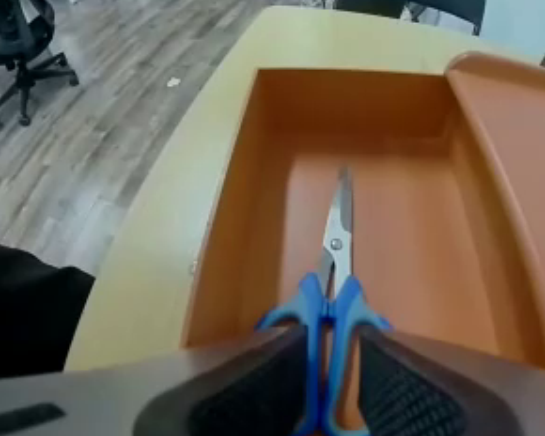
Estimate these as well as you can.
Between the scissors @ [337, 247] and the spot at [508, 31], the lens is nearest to the scissors @ [337, 247].
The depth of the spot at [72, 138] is 1.302 m.
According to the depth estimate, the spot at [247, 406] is 0.074 m from the camera.
